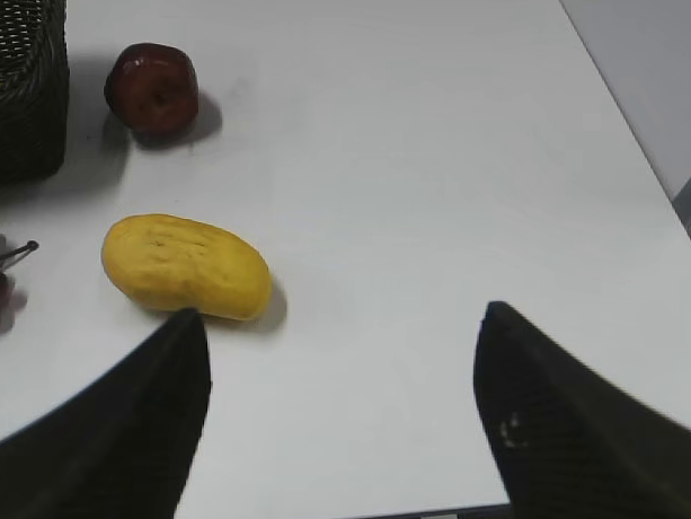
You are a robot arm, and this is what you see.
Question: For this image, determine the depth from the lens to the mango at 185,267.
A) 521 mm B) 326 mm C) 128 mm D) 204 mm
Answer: B)

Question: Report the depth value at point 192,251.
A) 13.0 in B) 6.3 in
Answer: A)

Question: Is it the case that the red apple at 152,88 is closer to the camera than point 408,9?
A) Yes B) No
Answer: A)

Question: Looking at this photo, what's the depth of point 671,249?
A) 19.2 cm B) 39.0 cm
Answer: B)

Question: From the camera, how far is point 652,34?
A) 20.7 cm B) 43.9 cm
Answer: B)

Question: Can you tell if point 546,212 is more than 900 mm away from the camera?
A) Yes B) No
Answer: B)

